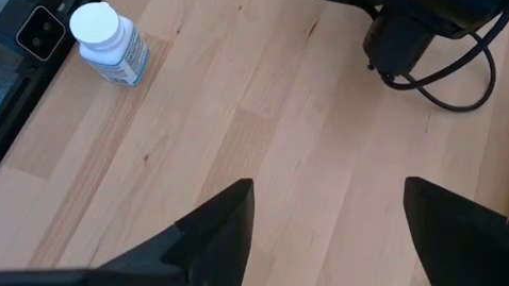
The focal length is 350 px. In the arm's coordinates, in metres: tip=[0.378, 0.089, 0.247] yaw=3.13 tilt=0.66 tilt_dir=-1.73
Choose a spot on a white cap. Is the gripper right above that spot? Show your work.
White cap: pixel (94, 21)
Where the gripper would land: (283, 228)
Gap right in the picture ≈ -0.172 m
Gap up in the picture ≈ 0.167 m
Picture right, in the arm's axes = (cos(yaw), sin(yaw)) = (cos(3.13), sin(3.13)) = (-1.000, 0.012)
Picture up, in the arm's axes = (-sin(yaw), cos(yaw)) = (-0.012, -1.000)
Move = gap right * picture right + gap up * picture up = -0.172 * (-1.000, 0.012) + 0.167 * (-0.012, -1.000) = (0.170, -0.169) m
New position = tip + move = (0.378, 0.089) + (0.170, -0.169) = (0.548, -0.080) m
Distance to move = sqrt(0.170^2 + (-0.169)^2) = 0.240 m
Lined up (within 0.02 m)? 0.240 >= 0.02, so no
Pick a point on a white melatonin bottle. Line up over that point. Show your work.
White melatonin bottle: pixel (113, 47)
Where the gripper would land: (283, 228)
Gap right in the picture ≈ -0.160 m
Gap up in the picture ≈ 0.151 m
Picture right, in the arm's axes = (cos(yaw), sin(yaw)) = (cos(3.13), sin(3.13)) = (-1.000, 0.012)
Picture up, in the arm's axes = (-sin(yaw), cos(yaw)) = (-0.012, -1.000)
Move = gap right * picture right + gap up * picture up = -0.160 * (-1.000, 0.012) + 0.151 * (-0.012, -1.000) = (0.158, -0.153) m
New position = tip + move = (0.378, 0.089) + (0.158, -0.153) = (0.536, -0.064) m
Distance to move = sqrt(0.158^2 + (-0.153)^2) = 0.220 m
Lined up before the move (within 0.02 m)? 0.220 >= 0.02, so no
